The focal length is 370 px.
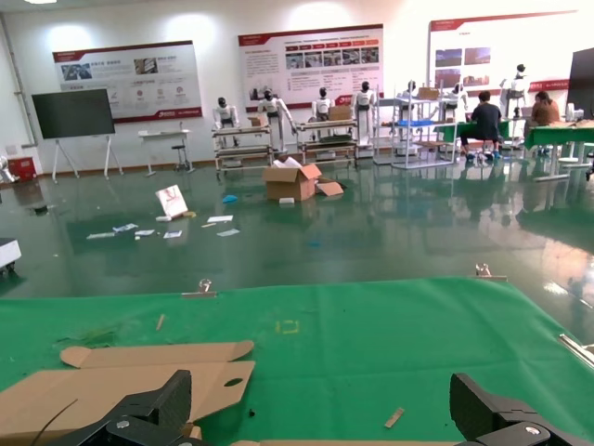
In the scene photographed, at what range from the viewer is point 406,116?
20.161ft

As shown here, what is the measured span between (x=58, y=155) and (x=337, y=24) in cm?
539.0

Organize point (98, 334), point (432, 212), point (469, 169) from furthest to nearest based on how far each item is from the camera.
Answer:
point (469, 169), point (432, 212), point (98, 334)

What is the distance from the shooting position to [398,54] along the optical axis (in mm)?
6287

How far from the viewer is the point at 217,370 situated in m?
0.517

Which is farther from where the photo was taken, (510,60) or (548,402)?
(510,60)

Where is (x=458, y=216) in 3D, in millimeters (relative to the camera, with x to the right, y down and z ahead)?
(1623, -85, 3680)

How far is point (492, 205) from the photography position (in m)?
4.008

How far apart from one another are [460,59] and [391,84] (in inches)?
46.92

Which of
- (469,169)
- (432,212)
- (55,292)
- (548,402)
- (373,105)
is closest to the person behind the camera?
(548,402)

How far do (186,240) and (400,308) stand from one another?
301.8 centimetres

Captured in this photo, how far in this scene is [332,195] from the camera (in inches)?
183.83

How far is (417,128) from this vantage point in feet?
20.957

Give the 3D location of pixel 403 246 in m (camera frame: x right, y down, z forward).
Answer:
(0.870, 0.178, 3.037)

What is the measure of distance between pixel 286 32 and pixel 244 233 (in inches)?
169.00

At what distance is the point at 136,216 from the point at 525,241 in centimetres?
396.6

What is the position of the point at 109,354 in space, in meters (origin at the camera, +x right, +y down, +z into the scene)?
(-0.305, 0.207, 0.579)

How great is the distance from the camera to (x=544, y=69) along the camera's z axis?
6.180 meters

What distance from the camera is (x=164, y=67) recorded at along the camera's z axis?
6154 mm

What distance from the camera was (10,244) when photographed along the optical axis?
2.640 meters

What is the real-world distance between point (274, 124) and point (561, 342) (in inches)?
250.45

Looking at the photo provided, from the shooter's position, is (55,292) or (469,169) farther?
(469,169)

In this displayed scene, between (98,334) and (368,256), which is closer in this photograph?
(98,334)
